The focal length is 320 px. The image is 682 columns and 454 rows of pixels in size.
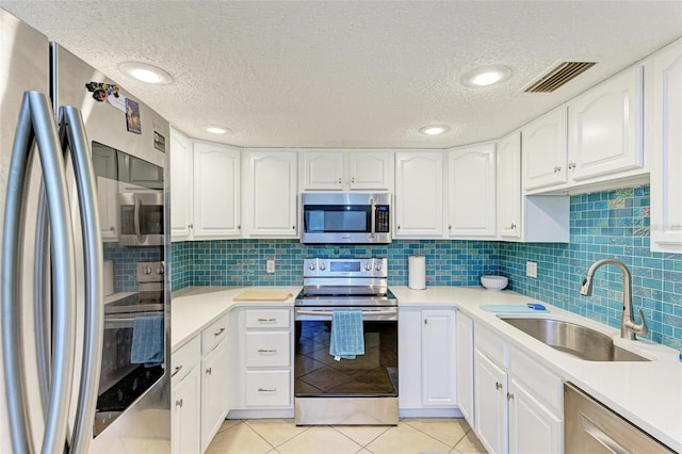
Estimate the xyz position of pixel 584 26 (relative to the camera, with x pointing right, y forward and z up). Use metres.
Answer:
(0.82, 1.09, 0.68)

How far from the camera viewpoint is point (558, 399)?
4.23 feet

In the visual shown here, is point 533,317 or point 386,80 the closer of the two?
point 386,80

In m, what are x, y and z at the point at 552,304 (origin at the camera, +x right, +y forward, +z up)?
(1.47, 2.25, -0.54)

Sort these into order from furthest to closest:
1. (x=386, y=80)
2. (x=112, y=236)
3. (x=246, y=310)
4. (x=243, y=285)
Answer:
(x=243, y=285), (x=246, y=310), (x=386, y=80), (x=112, y=236)

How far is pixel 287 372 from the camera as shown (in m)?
2.40

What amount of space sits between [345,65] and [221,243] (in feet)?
7.05

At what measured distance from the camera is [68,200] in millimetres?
500

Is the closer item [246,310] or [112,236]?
[112,236]

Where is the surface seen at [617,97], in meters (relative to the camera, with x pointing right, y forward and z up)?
(1.18, 1.38, 0.55)

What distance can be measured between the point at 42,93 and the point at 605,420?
1.70 meters

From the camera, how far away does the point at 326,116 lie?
195cm

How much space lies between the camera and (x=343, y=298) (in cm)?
245

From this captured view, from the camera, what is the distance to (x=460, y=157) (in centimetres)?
265

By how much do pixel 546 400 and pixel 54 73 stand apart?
1.90m

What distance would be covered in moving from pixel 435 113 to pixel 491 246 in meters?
1.62

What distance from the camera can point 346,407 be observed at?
7.70 feet

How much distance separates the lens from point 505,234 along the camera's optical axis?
2.39m

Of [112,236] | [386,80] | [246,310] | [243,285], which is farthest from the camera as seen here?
[243,285]

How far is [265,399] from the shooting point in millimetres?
2395

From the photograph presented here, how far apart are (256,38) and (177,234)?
1.49 metres

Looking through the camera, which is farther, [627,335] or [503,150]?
[503,150]

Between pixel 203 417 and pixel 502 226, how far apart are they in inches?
93.2
